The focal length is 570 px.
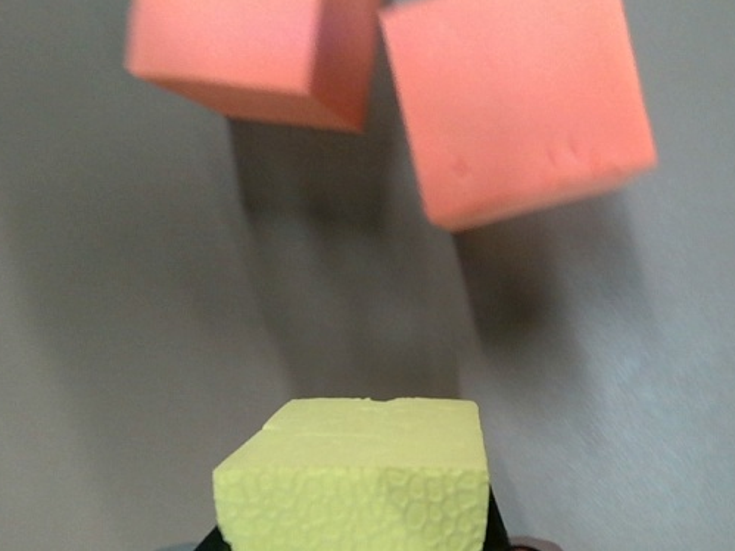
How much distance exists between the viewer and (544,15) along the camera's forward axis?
147 millimetres

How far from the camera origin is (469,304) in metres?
0.21

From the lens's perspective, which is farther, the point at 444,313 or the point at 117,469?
the point at 117,469

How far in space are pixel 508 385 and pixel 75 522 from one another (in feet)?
0.66

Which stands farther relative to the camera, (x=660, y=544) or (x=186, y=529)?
(x=186, y=529)

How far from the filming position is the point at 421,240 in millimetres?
215

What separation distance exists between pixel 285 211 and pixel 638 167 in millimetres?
134

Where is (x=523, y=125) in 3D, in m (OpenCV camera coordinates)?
(0.041, -0.039, 0.149)

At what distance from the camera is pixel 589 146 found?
144 mm

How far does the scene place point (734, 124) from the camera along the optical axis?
18.7 centimetres

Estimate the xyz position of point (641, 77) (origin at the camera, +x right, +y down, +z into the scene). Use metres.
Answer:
(0.095, -0.069, 0.194)

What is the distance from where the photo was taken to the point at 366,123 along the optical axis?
0.725 feet

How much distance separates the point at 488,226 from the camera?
0.21 meters

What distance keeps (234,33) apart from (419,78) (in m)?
0.06

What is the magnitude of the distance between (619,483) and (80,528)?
0.23m

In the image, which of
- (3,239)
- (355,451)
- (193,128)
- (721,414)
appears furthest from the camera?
(3,239)

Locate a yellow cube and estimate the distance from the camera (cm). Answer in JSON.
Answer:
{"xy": [361, 525], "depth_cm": 11.8}

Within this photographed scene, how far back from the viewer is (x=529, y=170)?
149mm
